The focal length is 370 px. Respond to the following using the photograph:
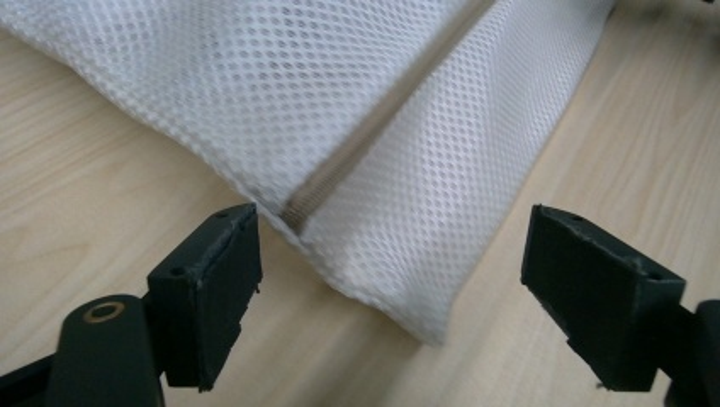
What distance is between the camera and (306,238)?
113 millimetres

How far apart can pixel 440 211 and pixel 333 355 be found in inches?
2.68

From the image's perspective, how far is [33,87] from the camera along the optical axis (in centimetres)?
16.4

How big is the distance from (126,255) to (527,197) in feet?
0.551

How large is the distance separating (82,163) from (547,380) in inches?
7.79

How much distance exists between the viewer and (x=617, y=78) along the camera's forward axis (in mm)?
225

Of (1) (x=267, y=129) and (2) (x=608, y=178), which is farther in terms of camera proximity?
(2) (x=608, y=178)

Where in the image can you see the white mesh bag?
[408, 195]

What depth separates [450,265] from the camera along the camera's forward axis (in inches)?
5.72

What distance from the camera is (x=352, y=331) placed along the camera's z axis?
0.428 ft

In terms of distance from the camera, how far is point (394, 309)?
0.129 metres

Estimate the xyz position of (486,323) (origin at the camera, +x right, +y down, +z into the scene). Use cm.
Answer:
(4.8, 4.5, 13.9)

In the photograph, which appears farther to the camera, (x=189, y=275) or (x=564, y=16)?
(x=564, y=16)

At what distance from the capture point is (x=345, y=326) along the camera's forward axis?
131mm

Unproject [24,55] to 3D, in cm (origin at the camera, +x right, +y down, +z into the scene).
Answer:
(-15.7, -7.0, 17.2)

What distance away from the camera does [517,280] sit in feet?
0.489

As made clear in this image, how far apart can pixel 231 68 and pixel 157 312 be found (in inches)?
2.96

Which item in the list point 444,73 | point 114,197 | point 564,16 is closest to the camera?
point 114,197
